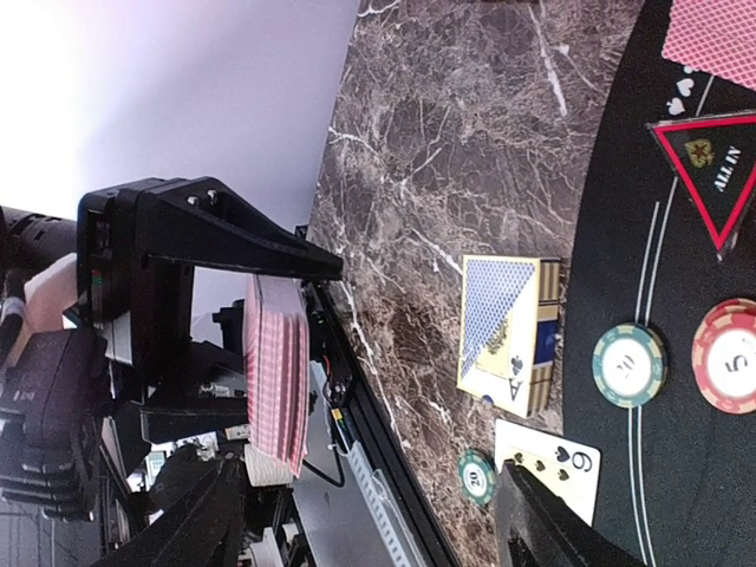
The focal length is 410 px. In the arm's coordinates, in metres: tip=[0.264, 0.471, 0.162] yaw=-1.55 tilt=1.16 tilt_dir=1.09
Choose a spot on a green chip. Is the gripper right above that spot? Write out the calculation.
Green chip: pixel (629, 354)
Where the gripper would land: (636, 394)
Gap right in the image ≈ -0.006 m
Gap up in the image ≈ 0.018 m
Image right, in the arm's axes = (cos(yaw), sin(yaw)) = (cos(-1.55), sin(-1.55)) = (0.021, -1.000)
Image up, in the arm's axes = (-sin(yaw), cos(yaw)) = (1.000, 0.021)
Move = gap right × image right + gap up × image up = -0.006 × (0.021, -1.000) + 0.018 × (1.000, 0.021) = (0.018, 0.006) m
Goal = tip + move = (0.264, 0.471) + (0.018, 0.006) = (0.282, 0.477) m
Distance to move = √(0.018² + 0.006²) = 0.019 m
Lined up (within 0.02 m)? 0.019 < 0.02, so yes
